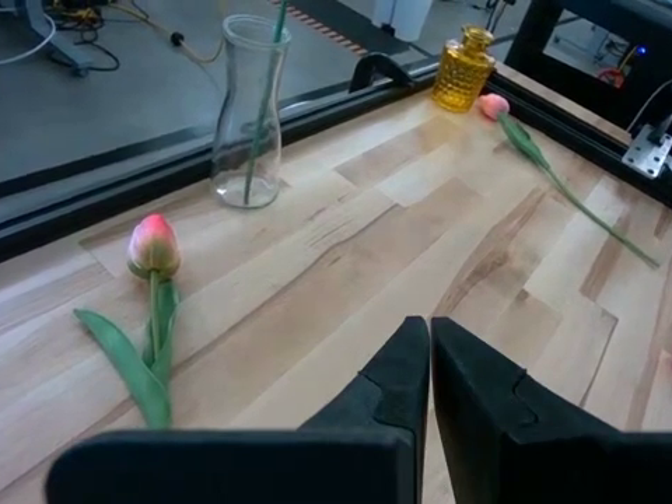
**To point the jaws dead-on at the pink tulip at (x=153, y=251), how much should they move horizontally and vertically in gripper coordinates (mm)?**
left: 166 millimeters, down: 43 millimeters

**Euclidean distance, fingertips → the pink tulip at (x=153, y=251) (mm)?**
251 millimeters

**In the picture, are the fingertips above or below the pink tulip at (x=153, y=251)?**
below

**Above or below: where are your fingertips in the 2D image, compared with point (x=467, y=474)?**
above

